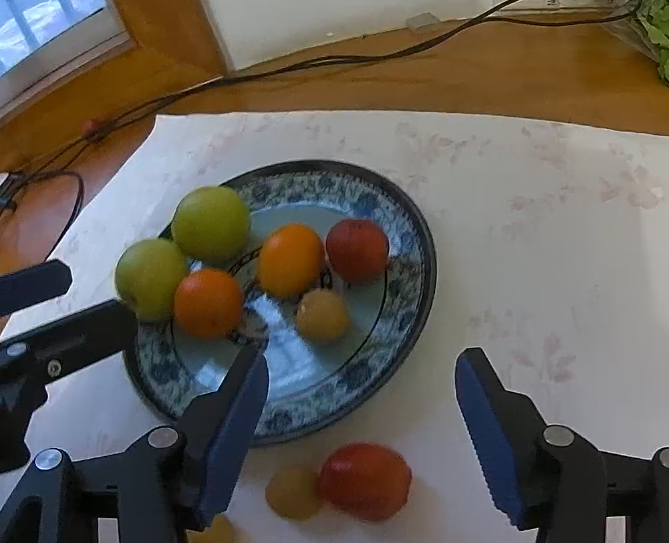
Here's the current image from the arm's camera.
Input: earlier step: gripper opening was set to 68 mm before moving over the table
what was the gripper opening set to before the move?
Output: 68 mm
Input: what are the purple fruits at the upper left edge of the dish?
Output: they're green, not purple
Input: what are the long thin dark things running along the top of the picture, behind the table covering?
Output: black cables
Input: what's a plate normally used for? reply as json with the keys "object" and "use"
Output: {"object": "plate", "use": "holding or serving food"}
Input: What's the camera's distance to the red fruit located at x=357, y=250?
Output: ~0.191 metres
